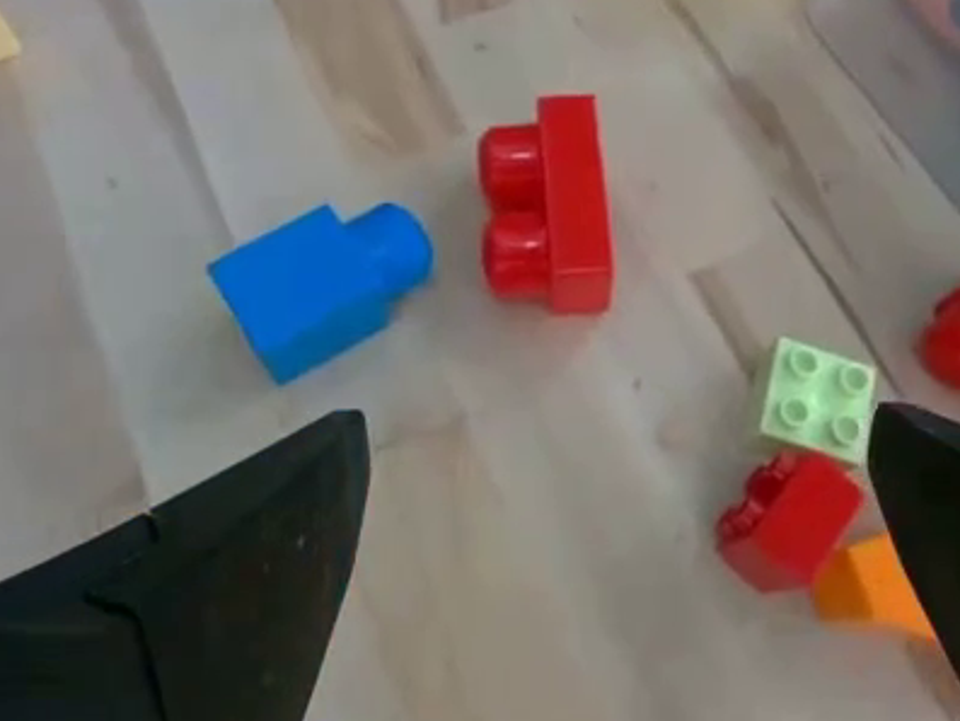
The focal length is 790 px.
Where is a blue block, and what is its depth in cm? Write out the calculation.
Location: (315, 286)
Opposite edges: (241, 327), (421, 224)
Apparent size = √((421 − 241)² + (327 − 224)²) = 207 px
Actual size ≈ 5.8 cm
Depth = focal length × actual size ÷ apparent size = 790 × 5.8 ÷ 207 = 22.1 cm
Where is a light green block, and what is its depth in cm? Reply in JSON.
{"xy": [816, 400], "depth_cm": 23.3}
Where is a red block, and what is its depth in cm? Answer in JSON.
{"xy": [550, 204], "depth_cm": 23.5}
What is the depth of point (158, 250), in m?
0.247
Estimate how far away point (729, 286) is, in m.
0.267
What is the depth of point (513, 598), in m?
0.221
